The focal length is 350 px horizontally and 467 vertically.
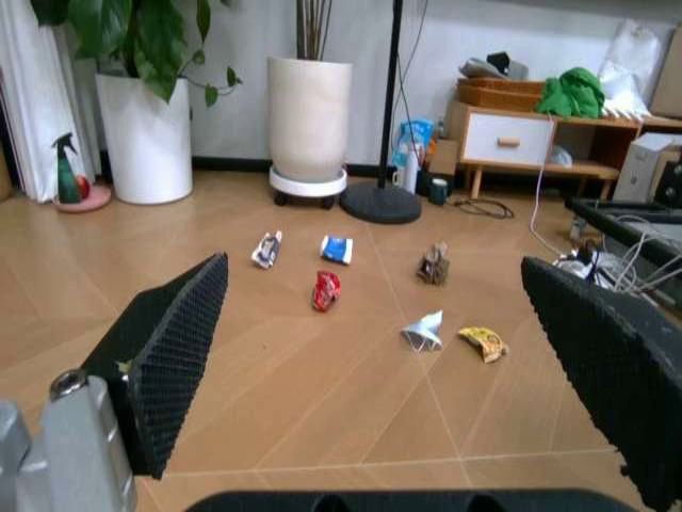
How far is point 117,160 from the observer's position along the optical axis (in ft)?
4.921

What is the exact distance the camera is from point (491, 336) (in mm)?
959

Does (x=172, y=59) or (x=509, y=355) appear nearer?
(x=509, y=355)

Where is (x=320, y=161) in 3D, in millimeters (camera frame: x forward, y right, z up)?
(1574, -78, 335)

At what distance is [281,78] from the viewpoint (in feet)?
4.872

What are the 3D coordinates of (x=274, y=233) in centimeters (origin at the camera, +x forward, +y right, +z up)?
(142.6, -26.1, 8.1)

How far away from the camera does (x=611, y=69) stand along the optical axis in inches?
82.51

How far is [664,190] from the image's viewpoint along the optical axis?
1.689 metres

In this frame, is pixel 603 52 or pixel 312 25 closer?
pixel 312 25

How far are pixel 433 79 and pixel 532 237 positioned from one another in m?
0.914

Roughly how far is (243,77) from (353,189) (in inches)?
31.57

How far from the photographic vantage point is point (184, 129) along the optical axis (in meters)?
1.605

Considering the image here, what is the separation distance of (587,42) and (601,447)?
6.867 ft

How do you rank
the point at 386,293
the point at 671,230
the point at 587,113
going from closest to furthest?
the point at 386,293 → the point at 671,230 → the point at 587,113

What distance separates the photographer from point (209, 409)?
2.400 ft

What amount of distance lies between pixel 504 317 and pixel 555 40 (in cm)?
167.9

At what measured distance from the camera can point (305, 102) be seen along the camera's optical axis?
1.481 metres

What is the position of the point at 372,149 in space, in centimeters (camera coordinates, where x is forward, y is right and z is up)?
(212.0, 21.9, 50.7)

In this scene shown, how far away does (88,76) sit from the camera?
1.639 meters

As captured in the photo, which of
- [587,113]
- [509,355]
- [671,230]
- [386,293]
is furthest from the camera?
[587,113]

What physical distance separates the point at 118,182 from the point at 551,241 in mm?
2001

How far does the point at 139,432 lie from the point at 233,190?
181.4 centimetres

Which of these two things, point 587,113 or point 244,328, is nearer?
point 244,328
